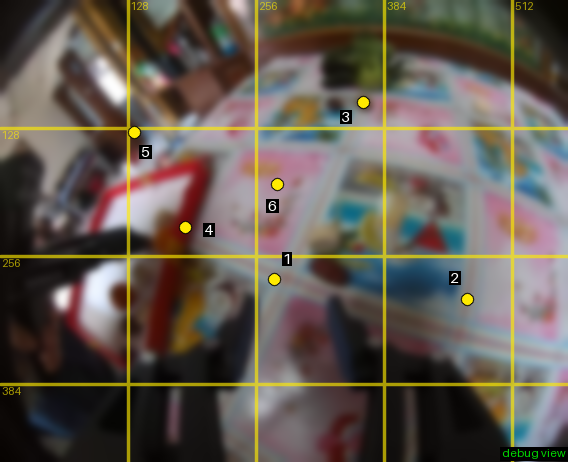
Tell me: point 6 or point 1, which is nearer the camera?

point 1

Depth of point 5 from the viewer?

approximately 2529 mm

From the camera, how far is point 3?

approximately 231 mm

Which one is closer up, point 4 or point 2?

point 2

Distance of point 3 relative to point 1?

approximately 248 mm

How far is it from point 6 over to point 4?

approximately 111 mm

